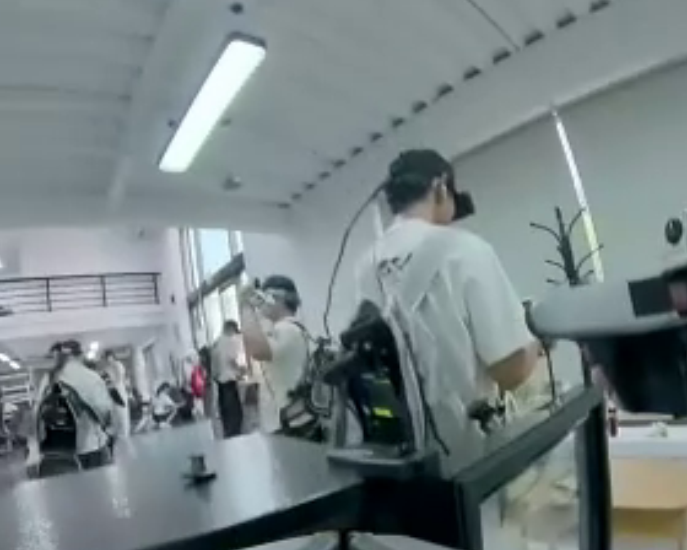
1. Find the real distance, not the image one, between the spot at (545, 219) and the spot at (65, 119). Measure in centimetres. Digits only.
309.0
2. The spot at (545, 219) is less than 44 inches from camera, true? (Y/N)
N.
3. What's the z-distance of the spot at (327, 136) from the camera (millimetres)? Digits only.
2943
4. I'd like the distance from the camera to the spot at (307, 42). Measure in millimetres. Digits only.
1981
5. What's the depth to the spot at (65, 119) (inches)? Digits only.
75.4
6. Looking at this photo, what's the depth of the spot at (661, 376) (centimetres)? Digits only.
19.2
